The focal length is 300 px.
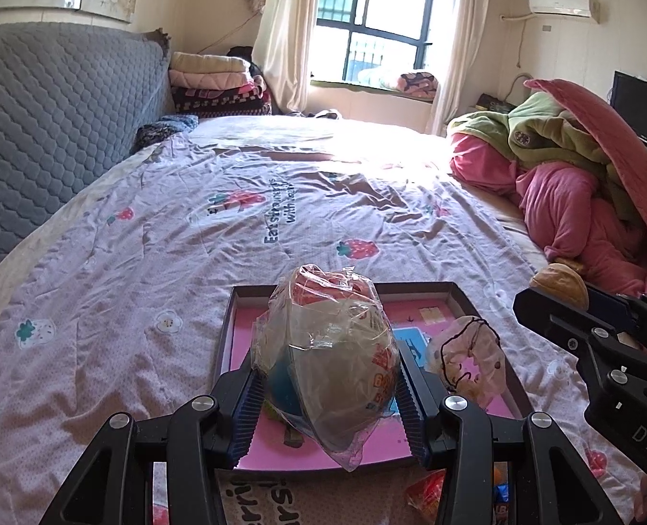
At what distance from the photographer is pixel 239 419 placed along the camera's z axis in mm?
73

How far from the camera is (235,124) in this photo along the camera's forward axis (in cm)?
128.8

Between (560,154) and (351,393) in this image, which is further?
(560,154)

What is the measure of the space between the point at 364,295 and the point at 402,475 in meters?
0.205

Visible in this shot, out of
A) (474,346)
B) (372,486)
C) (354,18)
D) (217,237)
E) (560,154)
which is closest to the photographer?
(372,486)

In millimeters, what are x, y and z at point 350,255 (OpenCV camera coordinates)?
(43, -12, 477)

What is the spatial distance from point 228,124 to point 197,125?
162 millimetres

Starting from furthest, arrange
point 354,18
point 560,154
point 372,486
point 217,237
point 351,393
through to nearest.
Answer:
point 354,18 > point 560,154 > point 217,237 > point 372,486 > point 351,393

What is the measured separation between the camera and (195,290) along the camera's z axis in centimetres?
36.4

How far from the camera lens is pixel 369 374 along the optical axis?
79mm

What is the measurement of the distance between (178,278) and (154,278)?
37mm

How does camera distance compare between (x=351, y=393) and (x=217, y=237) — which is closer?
(x=351, y=393)

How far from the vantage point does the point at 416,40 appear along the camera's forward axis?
2688mm

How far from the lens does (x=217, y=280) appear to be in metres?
0.389

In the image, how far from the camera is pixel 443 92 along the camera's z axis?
2.410 metres

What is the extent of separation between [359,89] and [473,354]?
283.1cm

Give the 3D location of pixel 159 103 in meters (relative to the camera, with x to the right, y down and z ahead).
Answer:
(-0.864, -0.839, 1.212)

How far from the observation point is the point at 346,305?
92mm

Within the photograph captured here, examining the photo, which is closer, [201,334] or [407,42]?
[201,334]

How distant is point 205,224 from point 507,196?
35.25 inches

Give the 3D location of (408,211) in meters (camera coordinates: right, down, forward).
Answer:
(0.188, -0.114, 0.631)

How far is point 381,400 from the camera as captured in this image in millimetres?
81

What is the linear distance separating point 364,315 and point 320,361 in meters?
0.021
